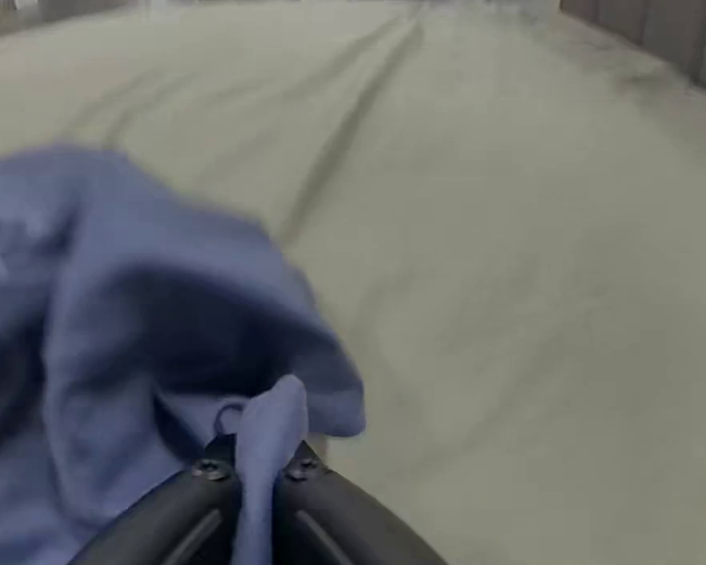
Question: Compare pixel (411,51) with pixel (472,554): which one is closer to the camera? Use a full sentence.
Answer: The nearer to the camera, of pixel (411,51) and pixel (472,554), is pixel (472,554).

Question: what's the real distance pixel (535,20) to pixel (543,190)
A rough figure will do. Use a full sentence.
Answer: A straight line from pixel (535,20) to pixel (543,190) would be 72 cm long.

Question: Would pixel (158,50) be more than 100 cm from the camera in this shot? Write 1 for yes and 0 for no.
Answer: 0

Question: Would you say pixel (535,20) or pixel (624,324) is farther from the camera? Use a full sentence.
Answer: When pixel (535,20) and pixel (624,324) are compared by camera distance, the farther is pixel (535,20).

Question: closest to cam between pixel (579,454) and pixel (543,190)? Use a full sentence.
Answer: Out of pixel (579,454) and pixel (543,190), closest to the camera is pixel (579,454).

Question: Length of the straight line joining pixel (579,454) and pixel (158,50)? A rough figure will do. Use a full sentence.
Answer: The estimated distance from pixel (158,50) to pixel (579,454) is 64 cm.

